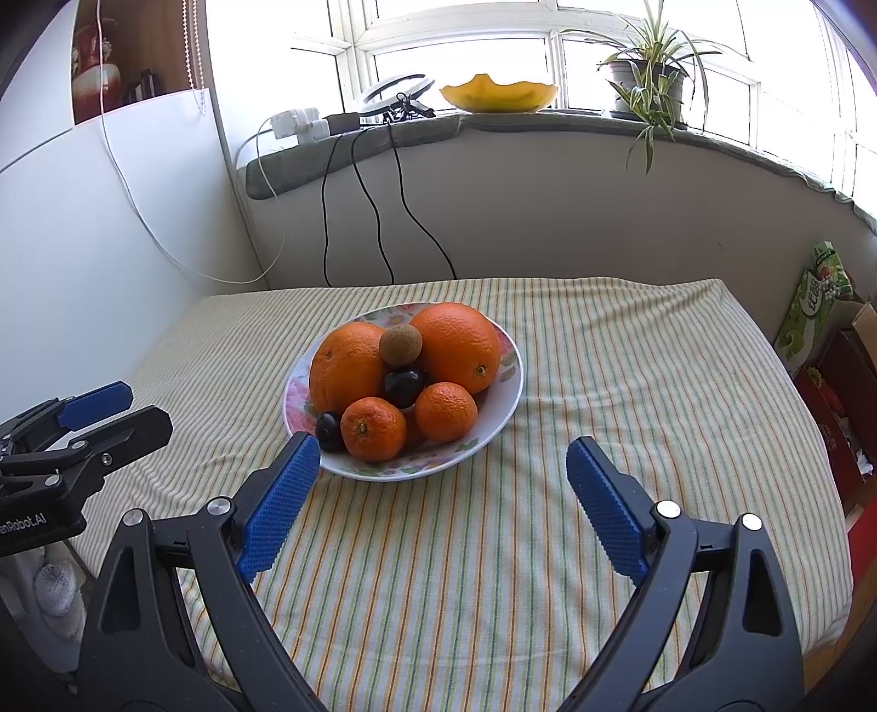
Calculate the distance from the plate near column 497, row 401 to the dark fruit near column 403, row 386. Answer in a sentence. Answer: A string stretched from the plate near column 497, row 401 to the dark fruit near column 403, row 386 would measure 64 millimeters.
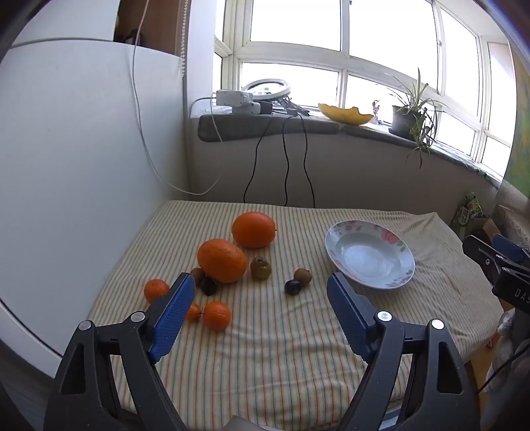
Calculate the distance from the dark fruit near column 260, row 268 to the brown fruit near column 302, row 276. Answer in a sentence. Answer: A string stretched from the dark fruit near column 260, row 268 to the brown fruit near column 302, row 276 would measure 64 millimeters.
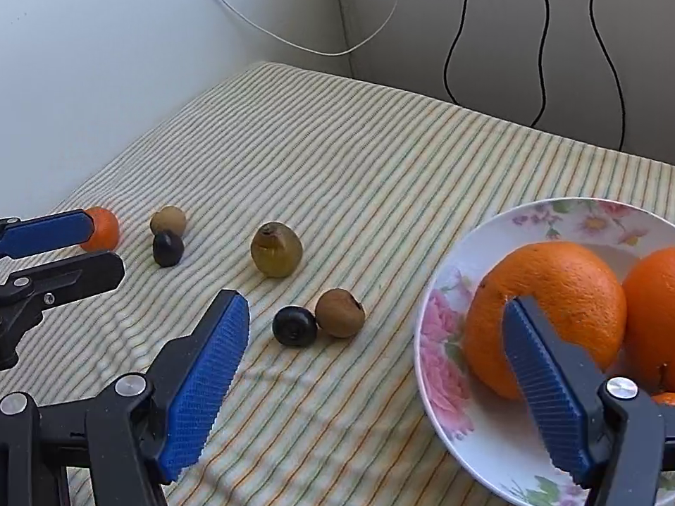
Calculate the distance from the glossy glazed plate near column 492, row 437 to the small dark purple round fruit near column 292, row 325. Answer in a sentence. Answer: A string stretched from the glossy glazed plate near column 492, row 437 to the small dark purple round fruit near column 292, row 325 would measure 117 millimeters.
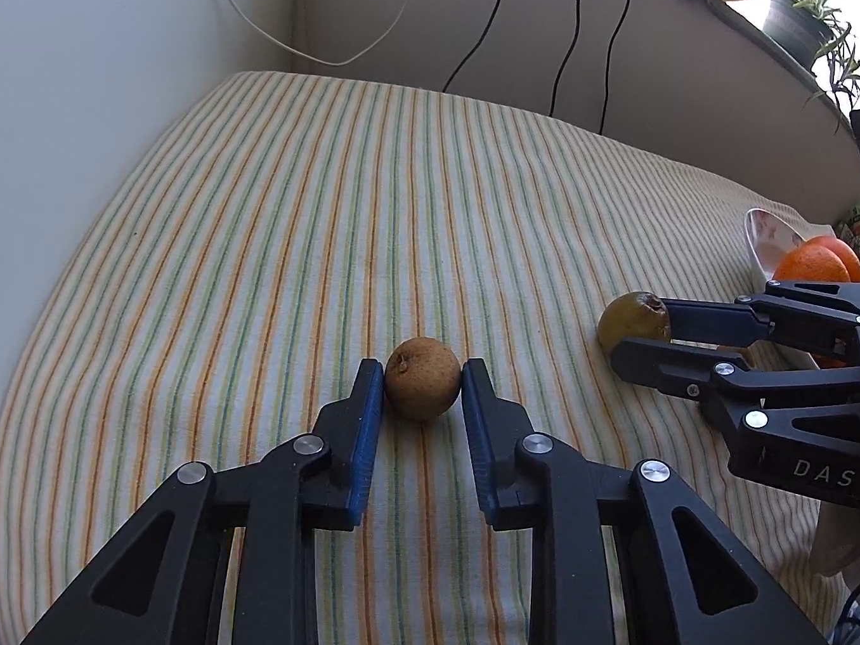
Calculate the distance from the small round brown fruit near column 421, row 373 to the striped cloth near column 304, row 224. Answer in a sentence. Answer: A string stretched from the small round brown fruit near column 421, row 373 to the striped cloth near column 304, row 224 would measure 92 millimeters.
